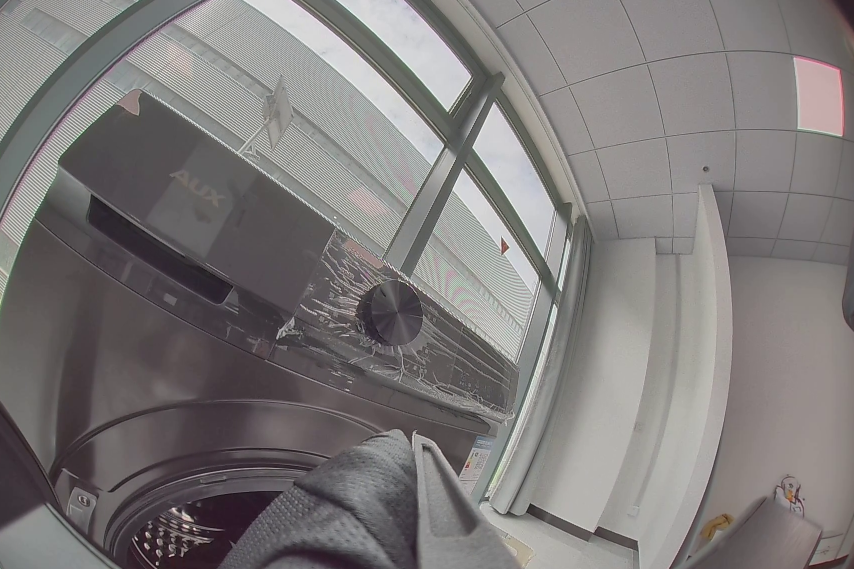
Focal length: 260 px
The actual distance between the washing machine located at (196, 341) and the round knob located at (389, 311) is close to 15.1 cm.
The round knob located at (389, 311) has a depth from the camera of 22.3 cm.
The round knob located at (389, 311) has a width of 5.9 cm.
